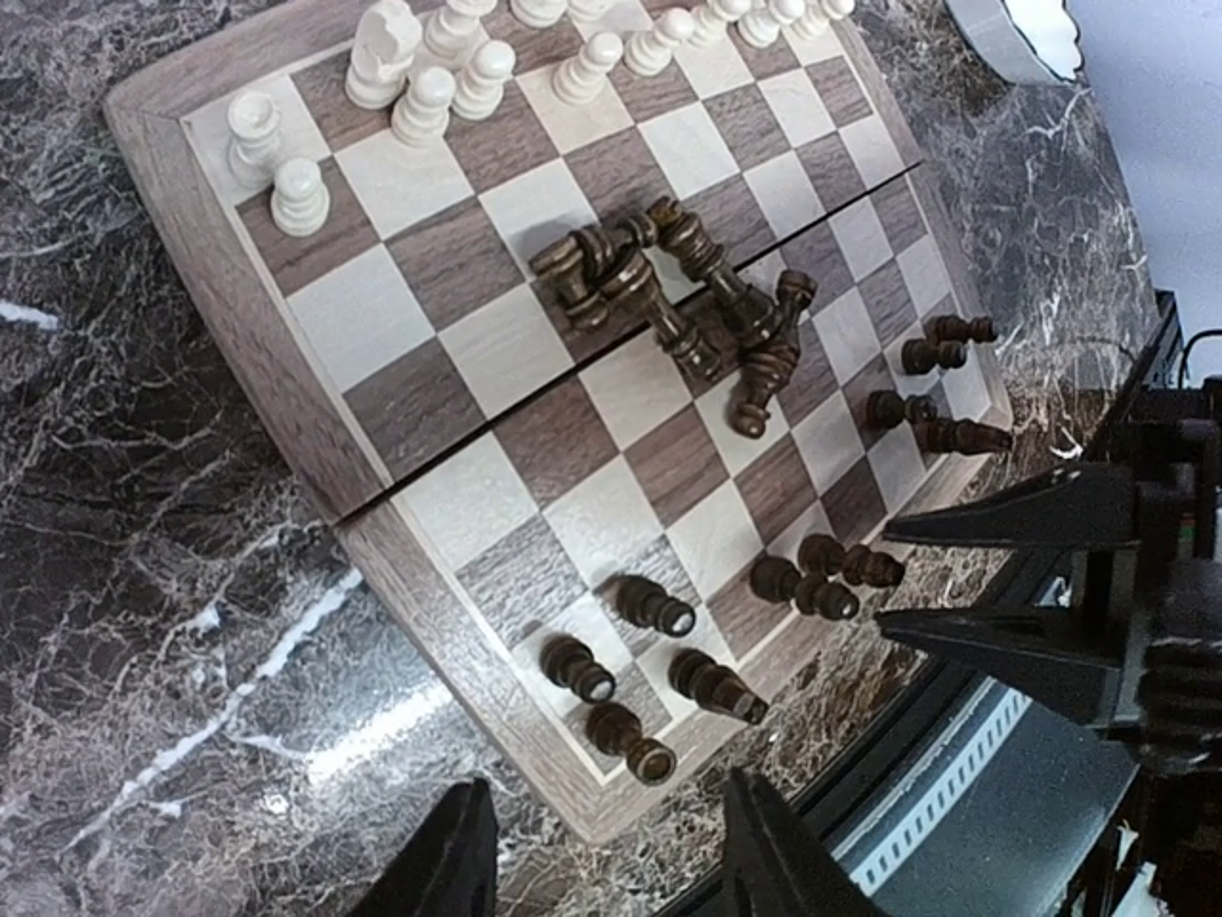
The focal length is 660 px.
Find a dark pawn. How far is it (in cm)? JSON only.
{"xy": [707, 682], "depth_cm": 19.4}
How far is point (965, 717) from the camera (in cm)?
32.7
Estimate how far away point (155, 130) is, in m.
0.135
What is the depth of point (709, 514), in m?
0.214
